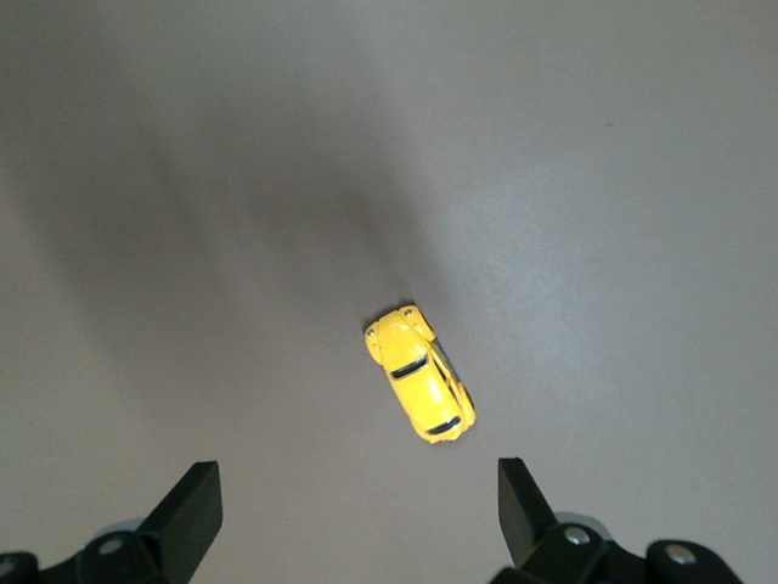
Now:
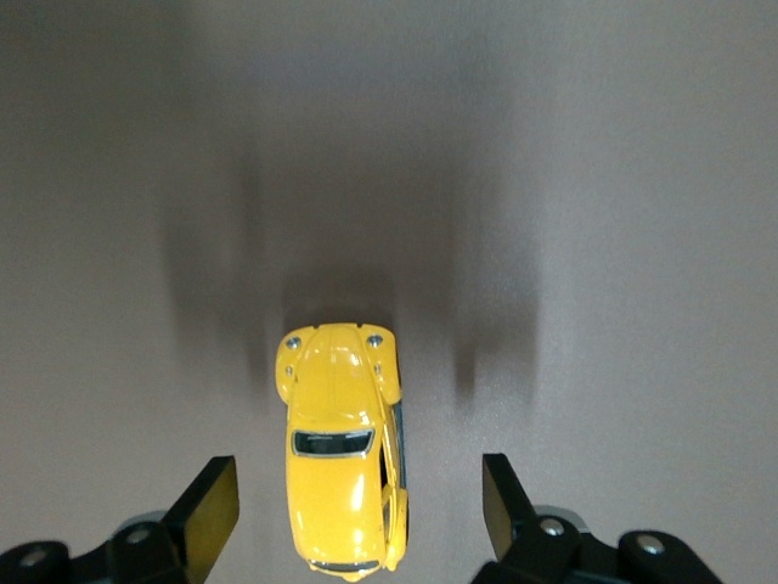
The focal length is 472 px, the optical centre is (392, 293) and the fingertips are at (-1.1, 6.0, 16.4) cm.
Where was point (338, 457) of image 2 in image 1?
[415, 372]
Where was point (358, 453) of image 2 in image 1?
[423, 366]
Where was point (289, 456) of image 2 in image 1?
[393, 383]
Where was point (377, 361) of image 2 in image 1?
[413, 321]
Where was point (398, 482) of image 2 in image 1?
[452, 376]
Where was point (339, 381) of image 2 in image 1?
[400, 339]
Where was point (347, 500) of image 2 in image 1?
[429, 390]
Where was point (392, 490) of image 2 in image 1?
[450, 380]
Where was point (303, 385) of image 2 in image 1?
[384, 348]
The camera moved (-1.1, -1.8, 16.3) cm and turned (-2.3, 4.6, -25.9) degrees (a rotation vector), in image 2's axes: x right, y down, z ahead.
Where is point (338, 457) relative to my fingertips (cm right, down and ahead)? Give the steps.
Same point in image 1: (415, 372)
Lens distortion: small
Corrected for the turn = (415, 372) rotated by (2.3, -4.6, 25.9) degrees = (346, 347)
Disparity in y = 347 - 457 = -110 px
Pixels from centre = 347 - 293 = 54 px
Depth = (focal length * move down - pixels from centre * move ahead) / disparity = (472 * (-1.8) - 54 * 16.3) / (-110) = (-849.6 - 880.2) / (-110) = -1729.8 / (-110) = 15.7 cm
Right of the camera = (x - centre x) * depth / focal length = (338 - 392) * 15.7 / 472 = -1.8 cm
Down from the camera = (y - centre y) * depth / focal length = (457 - 293) * 15.7 / 472 = 5.5 cm
Offset = (right, down, depth) - fingertips = (-1.8, 5.5, 15.7) - (-1.1, 6.0, 16.4) = (-0.7, -0.5, -0.7) cm
Between the fingers? yes
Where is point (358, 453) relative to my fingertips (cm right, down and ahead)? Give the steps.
Same point in image 1: (423, 366)
Lens distortion: small
Corrected for the turn = (423, 366) rotated by (2.3, -4.6, 25.9) degrees = (356, 345)
Disparity in y = 345 - 453 = -108 px
Pixels from centre = 345 - 293 = 52 px
Depth = (focal length * move down - pixels from centre * move ahead) / disparity = (472 * (-1.8) - 52 * 16.3) / (-108) = (-849.6 - 847.6) / (-108) = -1697.2 / (-108) = 15.7 cm
Right of the camera = (x - centre x) * depth / focal length = (358 - 392) * 15.7 / 472 = -1.1 cm
Down from the camera = (y - centre y) * depth / focal length = (453 - 293) * 15.7 / 472 = 5.3 cm
Offset = (right, down, depth) - fingertips = (-1.1, 5.3, 15.7) - (-1.1, 6.0, 16.4) = (0.0, -0.7, -0.7) cm
Between the fingers? yes
